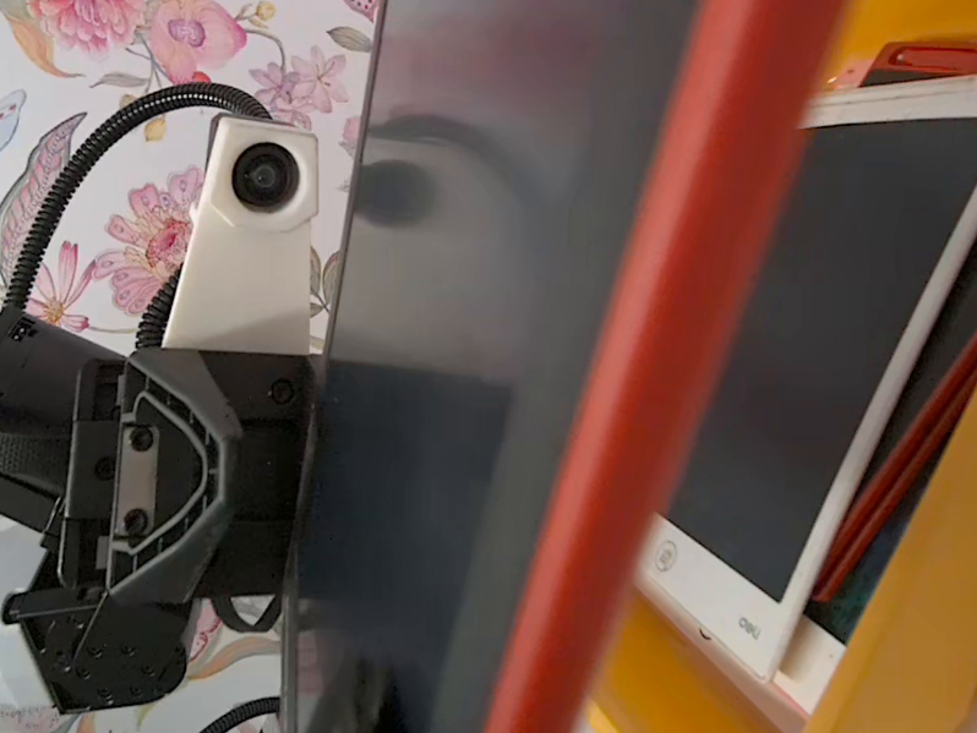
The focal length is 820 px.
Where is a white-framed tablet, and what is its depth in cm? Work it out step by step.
Pixel: (910, 149)
Edges: (694, 632), (937, 78)
Span in pixels = sqrt((937 - 694)^2 + (632 - 78)^2) = 605 px
True span ≈ 25.6 cm
Depth = focal length * true span / span in pixels = 820 * 25.6 / 605 = 34.7 cm
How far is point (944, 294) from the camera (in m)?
0.32
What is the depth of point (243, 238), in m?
0.25
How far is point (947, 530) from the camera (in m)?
0.24
